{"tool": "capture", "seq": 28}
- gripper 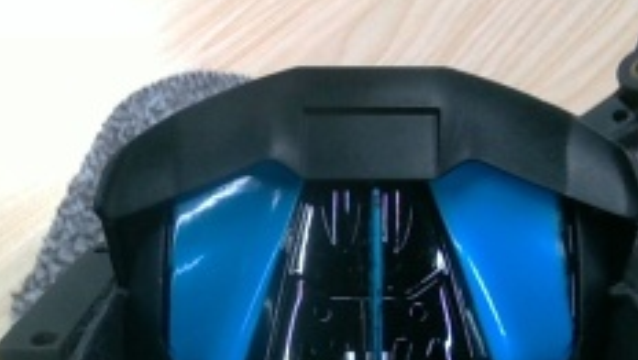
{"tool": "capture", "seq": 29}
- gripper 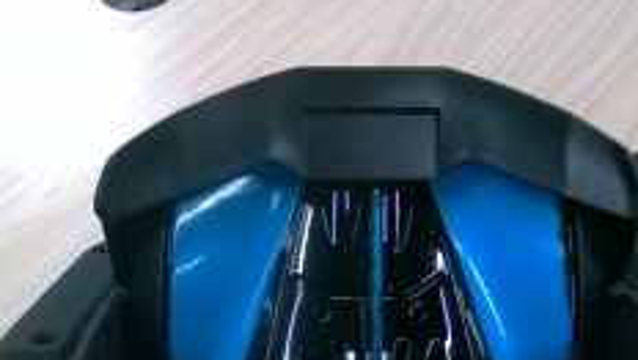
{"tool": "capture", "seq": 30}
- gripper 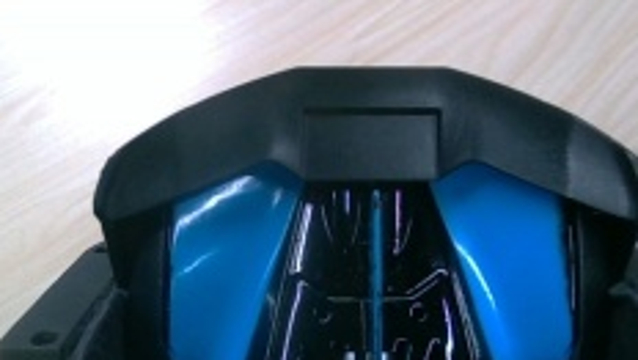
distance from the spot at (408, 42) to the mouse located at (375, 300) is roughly 28.9 centimetres
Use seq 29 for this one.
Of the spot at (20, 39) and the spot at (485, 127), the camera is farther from the spot at (20, 39).
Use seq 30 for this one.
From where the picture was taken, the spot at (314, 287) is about 7.1 centimetres away.
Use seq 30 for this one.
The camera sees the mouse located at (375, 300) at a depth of 7.1 centimetres.
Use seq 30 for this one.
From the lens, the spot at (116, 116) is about 30.3 centimetres away.
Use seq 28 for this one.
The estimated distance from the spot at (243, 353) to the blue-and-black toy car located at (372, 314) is 1.7 centimetres.
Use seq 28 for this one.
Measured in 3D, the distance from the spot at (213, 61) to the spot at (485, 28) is 15.2 centimetres.
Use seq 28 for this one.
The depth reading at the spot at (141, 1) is 35.4 centimetres.
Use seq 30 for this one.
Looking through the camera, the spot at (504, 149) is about 7.3 centimetres away.
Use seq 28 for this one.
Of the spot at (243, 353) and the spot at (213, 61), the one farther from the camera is the spot at (213, 61).
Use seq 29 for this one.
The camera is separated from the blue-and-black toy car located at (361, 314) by 7.4 centimetres.
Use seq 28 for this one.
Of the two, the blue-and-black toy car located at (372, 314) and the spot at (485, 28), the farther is the spot at (485, 28).
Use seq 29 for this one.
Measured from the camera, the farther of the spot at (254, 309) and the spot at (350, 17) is the spot at (350, 17).
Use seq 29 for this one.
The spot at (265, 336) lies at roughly 7.5 centimetres from the camera.
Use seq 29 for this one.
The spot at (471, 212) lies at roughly 7.5 centimetres from the camera.
